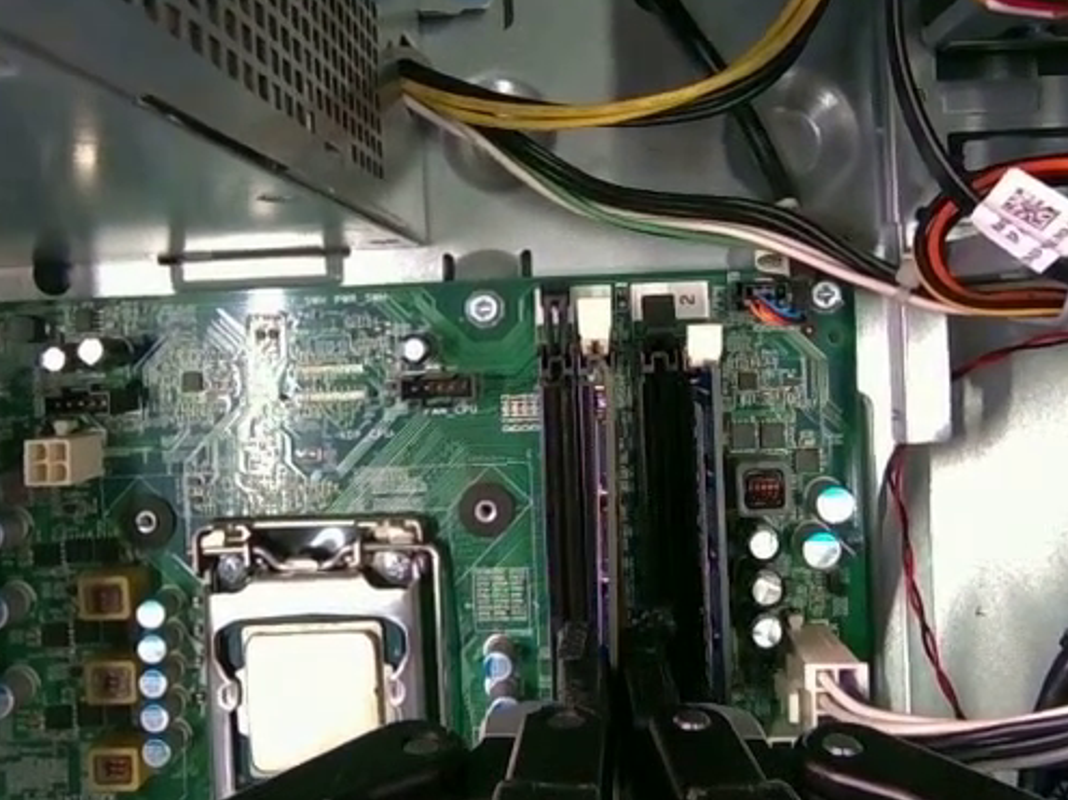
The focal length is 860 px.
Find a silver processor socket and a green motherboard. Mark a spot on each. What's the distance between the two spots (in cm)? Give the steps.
Silver processor socket: pixel (313, 693), depth ~ 17.9 cm
Green motherboard: pixel (298, 382), depth ~ 18.6 cm
Gap across the image ~ 6.5 cm
Depth gap = 18.6 - 17.9 = 0.7 cm
Straight-line distance = sqrt(gap across the image**2 + depth gap**2) = sqrt(6.5**2 + 0.7**2) = 6.5 cm
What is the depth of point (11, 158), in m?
0.088
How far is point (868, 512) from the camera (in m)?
0.188
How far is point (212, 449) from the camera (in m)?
0.186
